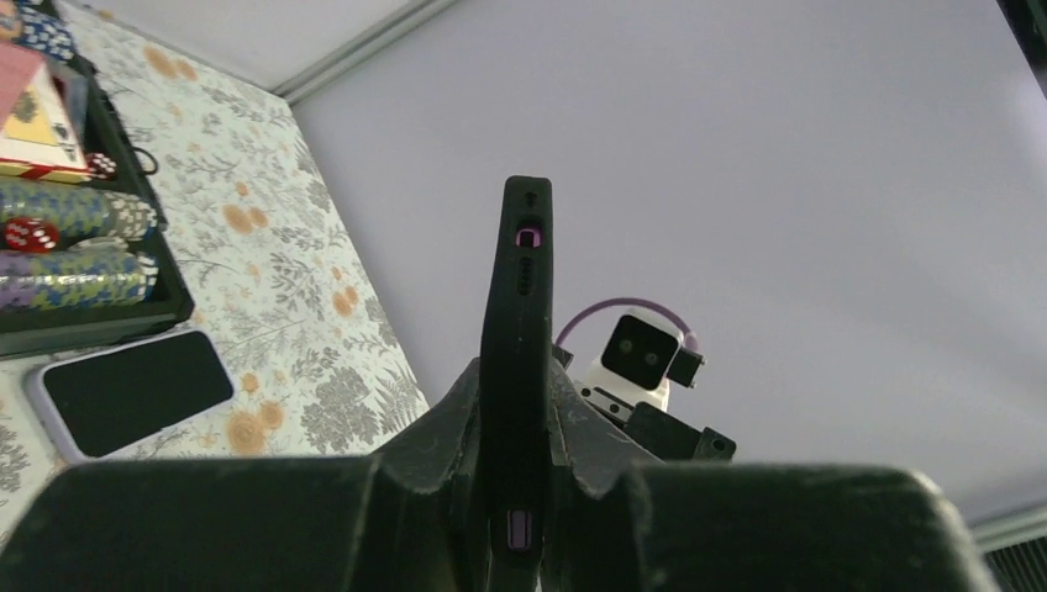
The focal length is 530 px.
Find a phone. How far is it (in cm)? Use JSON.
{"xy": [114, 395], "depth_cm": 38.6}
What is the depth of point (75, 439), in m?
0.35
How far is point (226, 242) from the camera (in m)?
0.58
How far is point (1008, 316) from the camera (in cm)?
70.5
